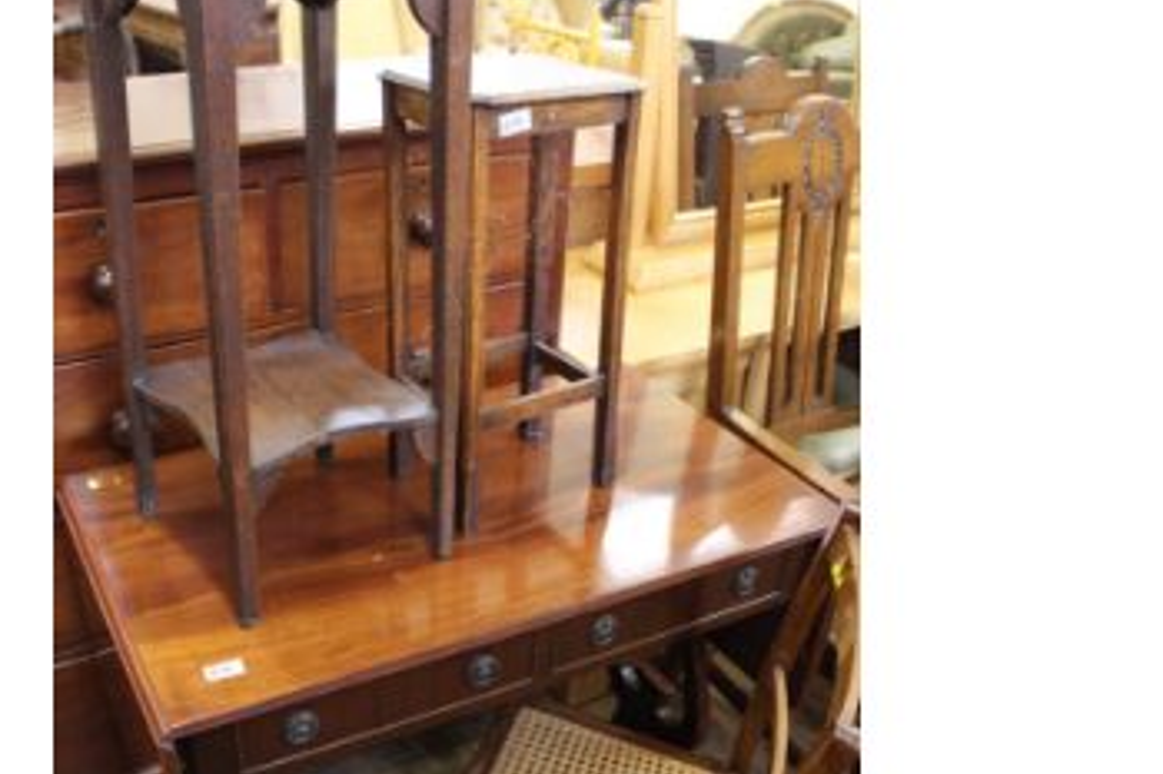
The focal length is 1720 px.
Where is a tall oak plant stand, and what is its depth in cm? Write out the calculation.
Location: (549, 161)
Endpoints: (476, 526), (516, 54)
Size in the image = √((516 − 476)² + (526 − 54)²) = 474 px
Real size ≈ 50.6 cm
Distance from the camera = focal length × real size ÷ size in the image = 1720 × 50.6 ÷ 474 = 183.6 cm
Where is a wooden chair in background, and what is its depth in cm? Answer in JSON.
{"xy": [792, 350], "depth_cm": 247.0}
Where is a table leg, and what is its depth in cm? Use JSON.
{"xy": [217, 237], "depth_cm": 164.4}
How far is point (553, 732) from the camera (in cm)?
207.9
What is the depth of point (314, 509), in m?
2.008
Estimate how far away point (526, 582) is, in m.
1.889
